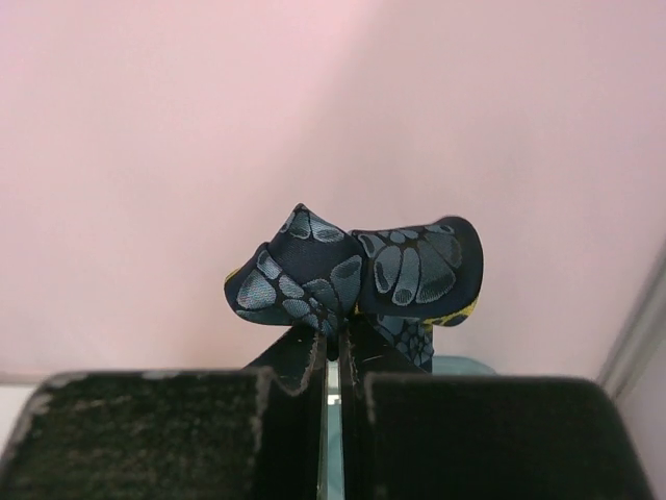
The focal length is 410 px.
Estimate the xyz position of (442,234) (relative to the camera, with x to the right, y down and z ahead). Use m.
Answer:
(0.034, -0.003, 0.124)

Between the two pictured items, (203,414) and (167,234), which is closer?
(203,414)

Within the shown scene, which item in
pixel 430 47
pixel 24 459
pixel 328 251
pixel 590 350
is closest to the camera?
pixel 24 459

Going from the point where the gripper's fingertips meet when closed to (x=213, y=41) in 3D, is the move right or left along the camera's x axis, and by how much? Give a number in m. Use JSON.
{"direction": "left", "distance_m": 0.097}

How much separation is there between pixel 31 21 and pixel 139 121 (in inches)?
4.20

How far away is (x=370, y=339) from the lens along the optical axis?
97mm

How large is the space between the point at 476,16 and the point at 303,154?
0.19 metres

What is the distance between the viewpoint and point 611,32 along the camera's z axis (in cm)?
30.0

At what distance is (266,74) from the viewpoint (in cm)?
34.7

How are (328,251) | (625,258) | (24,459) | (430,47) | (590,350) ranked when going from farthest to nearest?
(590,350)
(625,258)
(430,47)
(328,251)
(24,459)

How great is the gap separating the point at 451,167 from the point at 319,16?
176 mm

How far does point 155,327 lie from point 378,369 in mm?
635

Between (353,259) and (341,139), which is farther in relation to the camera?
(341,139)

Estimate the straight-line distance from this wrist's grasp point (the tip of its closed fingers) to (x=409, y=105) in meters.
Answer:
0.25

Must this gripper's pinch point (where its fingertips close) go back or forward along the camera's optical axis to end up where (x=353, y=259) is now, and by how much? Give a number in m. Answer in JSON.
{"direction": "back", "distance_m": 0.042}

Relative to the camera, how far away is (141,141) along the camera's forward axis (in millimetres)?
403

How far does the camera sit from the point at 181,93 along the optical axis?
1.198 ft

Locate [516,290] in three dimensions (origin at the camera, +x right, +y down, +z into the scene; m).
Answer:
(0.223, 0.055, 0.485)

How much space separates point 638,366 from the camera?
49.4 centimetres

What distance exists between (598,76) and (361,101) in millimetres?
193

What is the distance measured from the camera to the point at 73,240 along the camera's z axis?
20.35 inches

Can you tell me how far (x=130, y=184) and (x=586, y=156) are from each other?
0.46 metres

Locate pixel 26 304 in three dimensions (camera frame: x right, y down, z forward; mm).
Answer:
(-488, 97, 634)

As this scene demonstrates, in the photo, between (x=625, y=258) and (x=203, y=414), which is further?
(x=625, y=258)

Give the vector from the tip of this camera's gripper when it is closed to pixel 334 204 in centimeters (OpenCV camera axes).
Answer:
(0.3, -6.0, 28.0)

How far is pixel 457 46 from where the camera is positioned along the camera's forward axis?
317 mm

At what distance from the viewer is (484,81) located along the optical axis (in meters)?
0.33
